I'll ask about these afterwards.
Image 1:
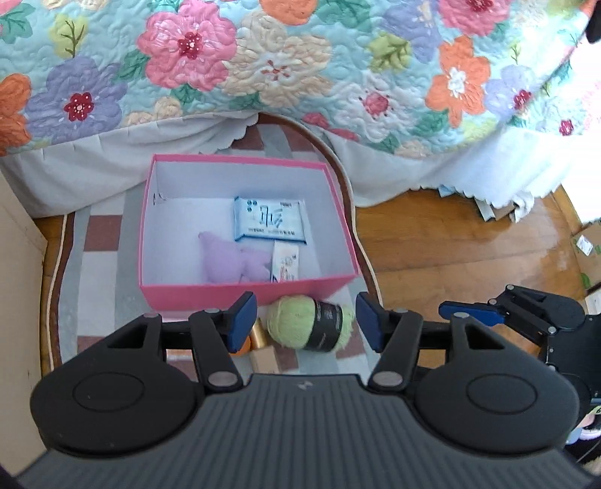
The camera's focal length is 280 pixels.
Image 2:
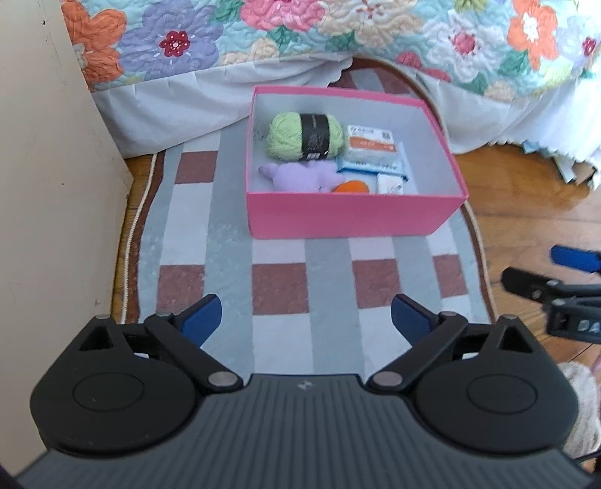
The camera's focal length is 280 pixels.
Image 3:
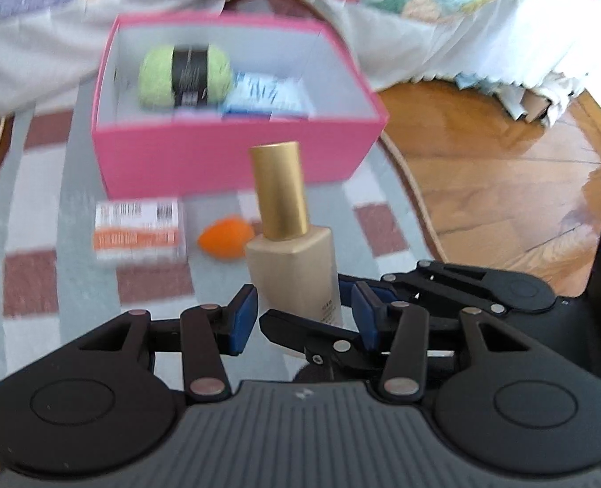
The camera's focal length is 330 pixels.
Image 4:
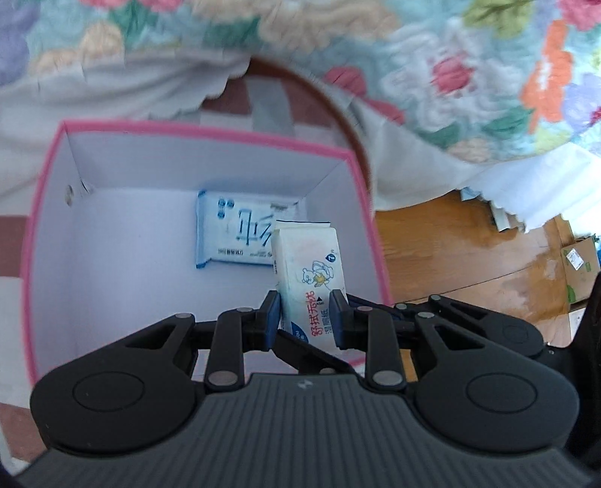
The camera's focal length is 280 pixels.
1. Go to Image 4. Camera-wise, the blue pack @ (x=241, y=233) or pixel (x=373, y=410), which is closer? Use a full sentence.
In the depth comparison of the blue pack @ (x=241, y=233) and pixel (x=373, y=410), the closer one is pixel (x=373, y=410).
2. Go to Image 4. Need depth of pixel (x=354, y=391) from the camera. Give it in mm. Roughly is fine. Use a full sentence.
The range from the camera to pixel (x=354, y=391) is 55 millimeters.
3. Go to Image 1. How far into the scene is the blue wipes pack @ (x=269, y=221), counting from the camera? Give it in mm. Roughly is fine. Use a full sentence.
The distance from the camera to the blue wipes pack @ (x=269, y=221) comes out to 481 millimeters.
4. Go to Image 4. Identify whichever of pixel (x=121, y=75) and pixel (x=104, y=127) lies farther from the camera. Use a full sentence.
Comparing how far pixel (x=121, y=75) and pixel (x=104, y=127) are from the camera, the farther is pixel (x=121, y=75).
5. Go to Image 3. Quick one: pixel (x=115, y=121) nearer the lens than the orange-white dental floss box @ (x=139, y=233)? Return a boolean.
False
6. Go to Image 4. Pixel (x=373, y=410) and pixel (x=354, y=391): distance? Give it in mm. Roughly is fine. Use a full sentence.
The 3D distance between pixel (x=373, y=410) and pixel (x=354, y=391) comes to 7 millimeters.
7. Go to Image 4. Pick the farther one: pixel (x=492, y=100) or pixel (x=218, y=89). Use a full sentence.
Ranking pixel (x=492, y=100) and pixel (x=218, y=89) by depth, the farther comes out as pixel (x=218, y=89).
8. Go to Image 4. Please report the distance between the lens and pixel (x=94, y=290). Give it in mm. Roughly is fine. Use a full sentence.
Measured from the camera, pixel (x=94, y=290) is 212 millimeters away.
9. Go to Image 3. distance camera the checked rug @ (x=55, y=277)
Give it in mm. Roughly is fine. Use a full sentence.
The range from the camera to the checked rug @ (x=55, y=277) is 250 millimeters.
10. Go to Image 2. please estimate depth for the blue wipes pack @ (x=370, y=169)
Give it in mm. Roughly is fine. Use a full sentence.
Along the camera's viewing axis, the blue wipes pack @ (x=370, y=169) is 444 millimeters out.
